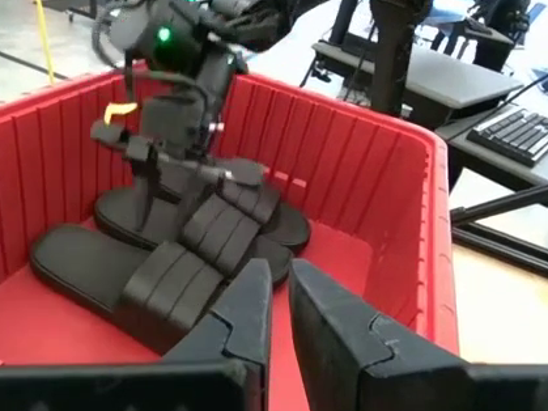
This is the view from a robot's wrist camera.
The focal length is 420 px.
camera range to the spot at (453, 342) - 270 mm
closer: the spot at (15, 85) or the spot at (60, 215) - The spot at (60, 215)
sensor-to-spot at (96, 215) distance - 530 mm
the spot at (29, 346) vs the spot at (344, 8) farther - The spot at (344, 8)
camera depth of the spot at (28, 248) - 457 mm
